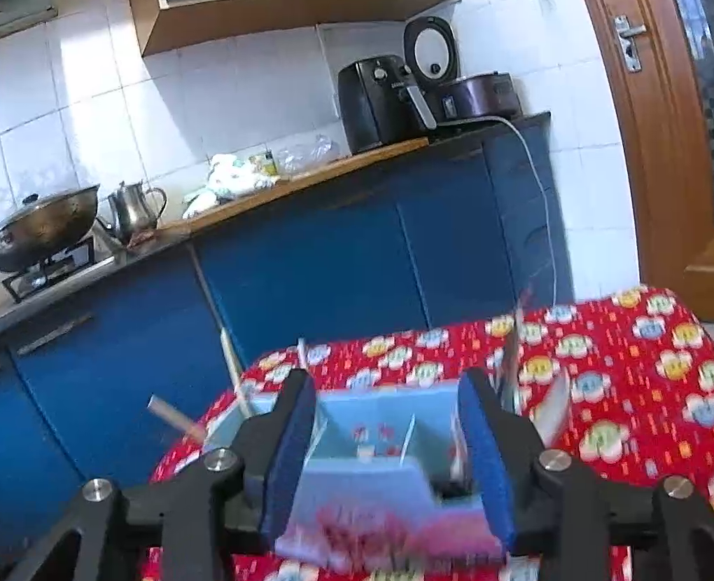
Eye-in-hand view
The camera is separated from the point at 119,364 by 64.5 centimeters.
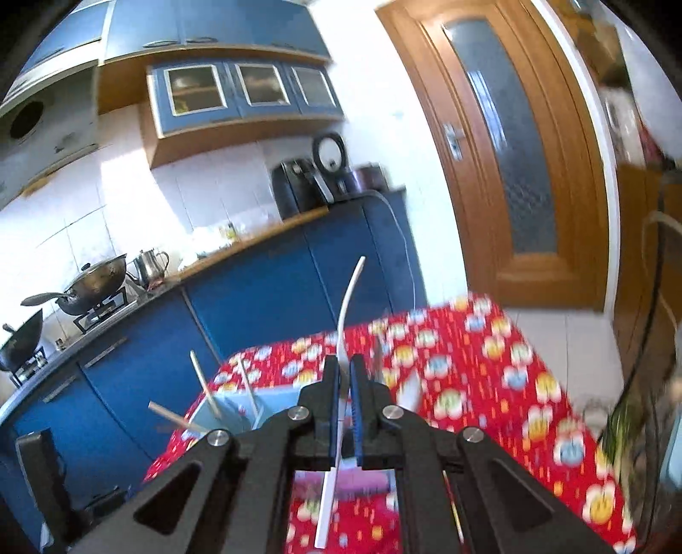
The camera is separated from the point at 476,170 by 105.4 centimeters.
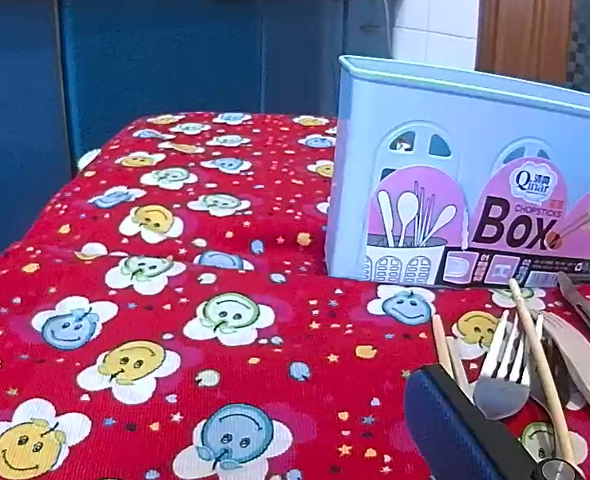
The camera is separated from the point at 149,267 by 25.1 centimeters.
